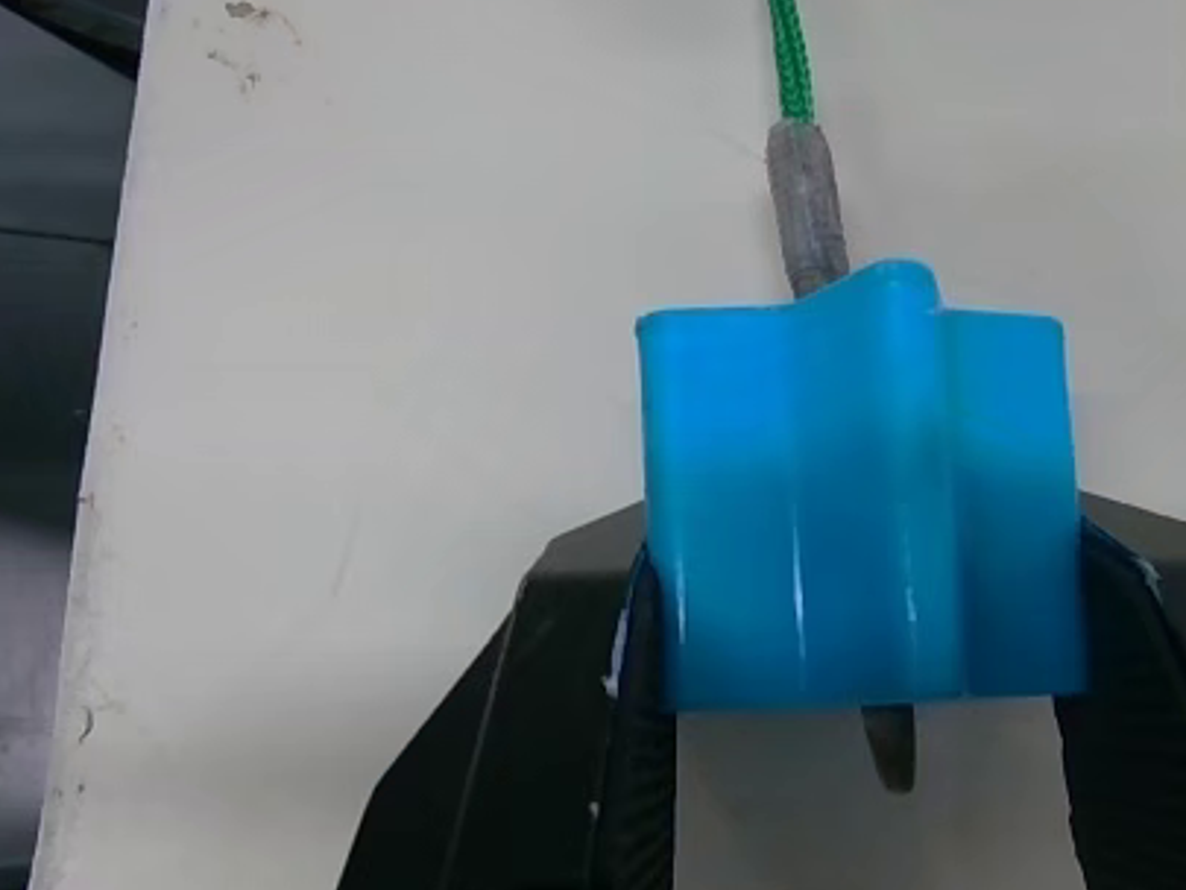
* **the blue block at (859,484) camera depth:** 3.0 in.
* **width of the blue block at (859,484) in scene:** 1.2 in.
